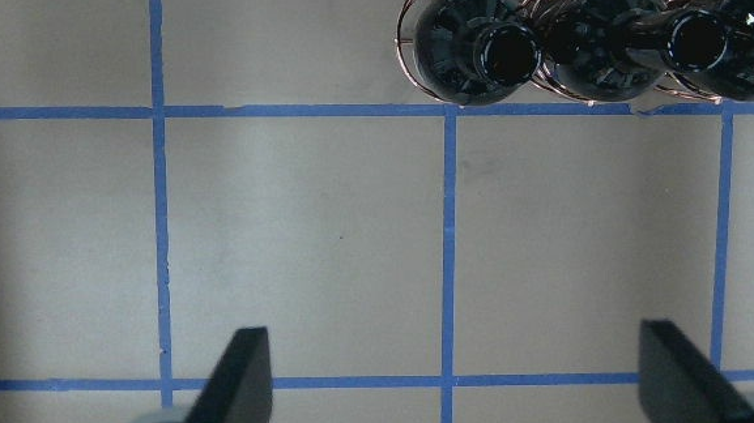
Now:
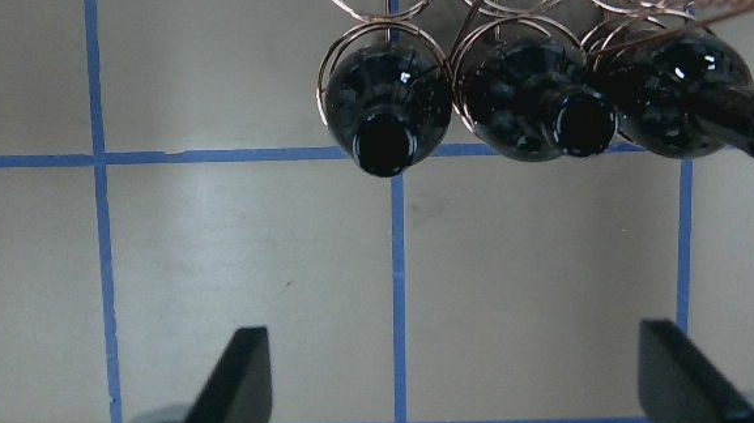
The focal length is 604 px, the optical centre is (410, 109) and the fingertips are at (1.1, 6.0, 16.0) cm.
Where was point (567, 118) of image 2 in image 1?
[681, 33]
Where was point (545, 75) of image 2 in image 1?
[631, 12]
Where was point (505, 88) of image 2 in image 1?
[589, 29]
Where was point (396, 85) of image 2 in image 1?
[489, 19]
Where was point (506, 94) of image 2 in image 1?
[590, 34]
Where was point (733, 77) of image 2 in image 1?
out of view
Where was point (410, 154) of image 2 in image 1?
[534, 65]
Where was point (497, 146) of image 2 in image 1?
[576, 86]
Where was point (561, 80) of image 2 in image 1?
[648, 13]
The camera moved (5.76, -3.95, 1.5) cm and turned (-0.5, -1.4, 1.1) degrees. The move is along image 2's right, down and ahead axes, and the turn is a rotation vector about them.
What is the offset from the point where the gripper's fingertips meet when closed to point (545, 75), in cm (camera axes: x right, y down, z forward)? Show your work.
Match in image 1: (631, 12)
Lens distortion: small
Corrected for the turn = (631, 12) rotated by (0.5, 1.4, -1.1) degrees = (646, 1)
Disparity in x = 646 - 545 = 101 px
Pixels from centre = 646 - 410 = 236 px
Depth = (focal length · move right - pixels from centre · move ahead) / disparity = (604 · 5.76 - 236 · 1.5) / 101 = (3479.04 - 354) / 101 = 3125.04 / 101 = 30.9 cm
Right of the camera = (x - centre x) · depth / focal length = (545 - 410) · 30.9 / 604 = 6.9 cm
Down from the camera = (y - centre y) · depth / focal length = (75 - 109) · 30.9 / 604 = -1.7 cm
From the fingertips = (right, down, depth) - fingertips = (6.9, -1.7, 30.9) - (1.1, 6.0, 16.0) = (5.8, -7.7, 14.9) cm
Between the fingers? no
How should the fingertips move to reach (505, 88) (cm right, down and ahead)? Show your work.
Match in image 1: (589, 29)
Lens distortion: small
Corrected for the turn = (589, 29) rotated by (0.5, 1.4, -1.1) degrees = (604, 19)
Disparity in x = 604 - 505 = 99 px
Pixels from centre = 604 - 410 = 194 px
Depth = (focal length · move right - pixels from centre · move ahead) / disparity = (604 · 5.76 - 194 · 1.5) / 99 = (3479.04 - 291) / 99 = 3188.04 / 99 = 32.2 cm
Right of the camera = (x - centre x) · depth / focal length = (505 - 410) · 32.2 / 604 = 5.1 cm
Down from the camera = (y - centre y) · depth / focal length = (88 - 109) · 32.2 / 604 = -1.1 cm
From the fingertips = (right, down, depth) - fingertips = (5.1, -1.1, 32.2) - (1.1, 6.0, 16.0) = (4.0, -7.1, 16.2) cm
Between the fingers? no
